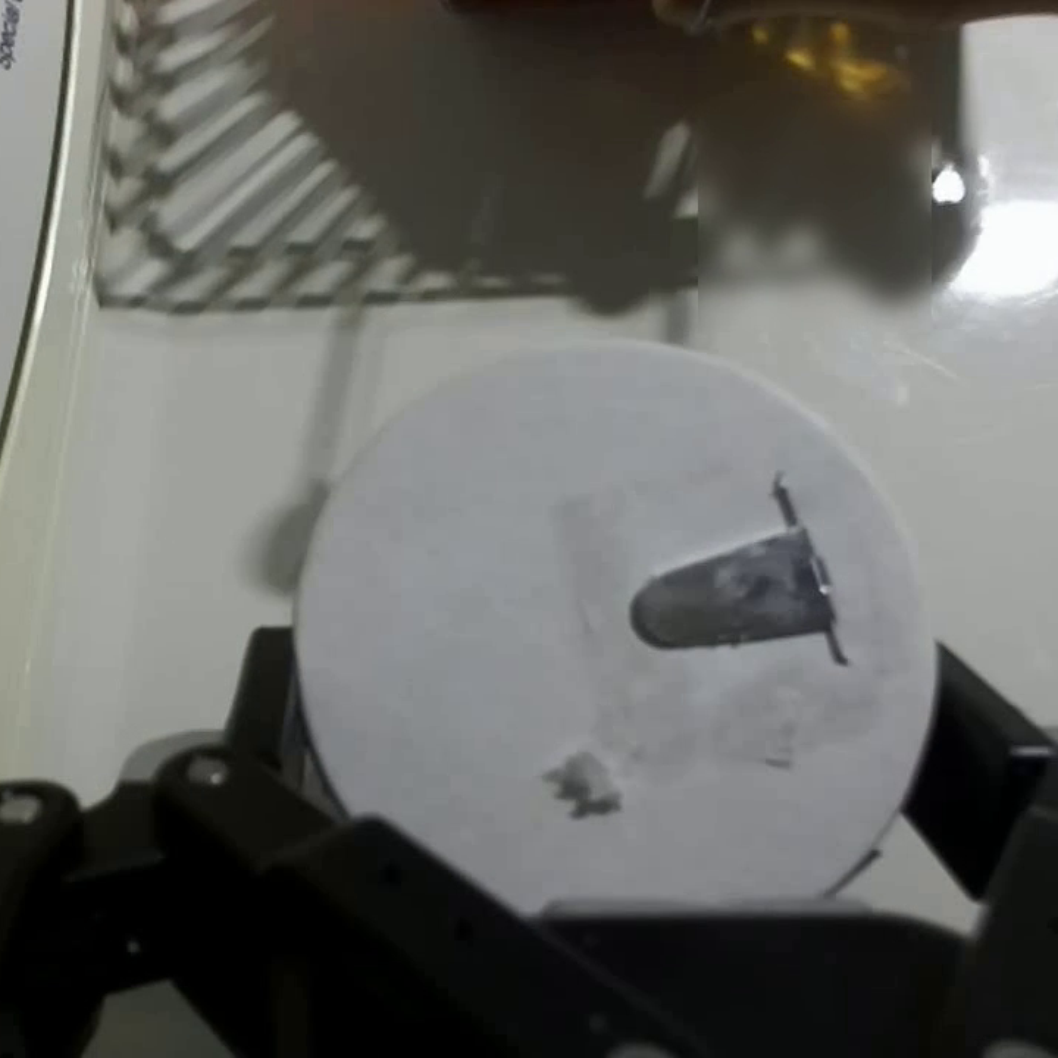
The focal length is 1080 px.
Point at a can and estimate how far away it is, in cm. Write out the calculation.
Position in the image: (598, 609)
Edges: (294, 641), (922, 610)
Size in the image = √((922 - 294)² + (641 - 610)²) = 629 px
Physical size ≈ 8.4 cm
Depth = focal length × physical size / size in the image = 1080 × 8.4 / 629 = 14.4 cm
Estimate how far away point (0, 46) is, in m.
0.312
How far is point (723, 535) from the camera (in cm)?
14.9
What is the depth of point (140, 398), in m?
0.338
